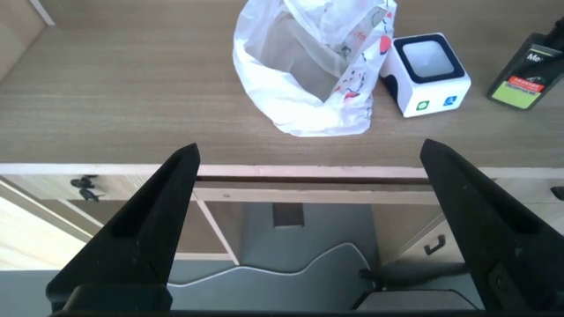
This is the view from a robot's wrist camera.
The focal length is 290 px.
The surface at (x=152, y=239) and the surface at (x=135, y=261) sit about 0.4 in from each other.
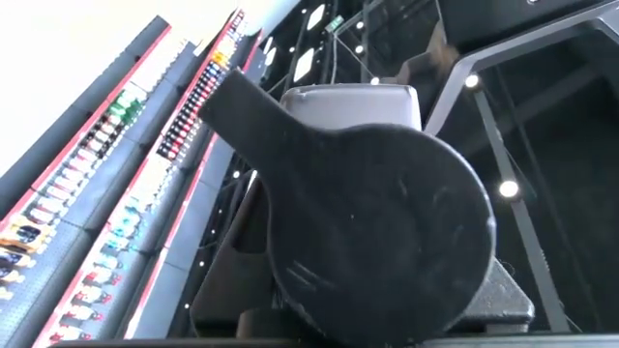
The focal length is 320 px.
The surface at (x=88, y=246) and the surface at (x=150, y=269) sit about 18.4 in from each other.
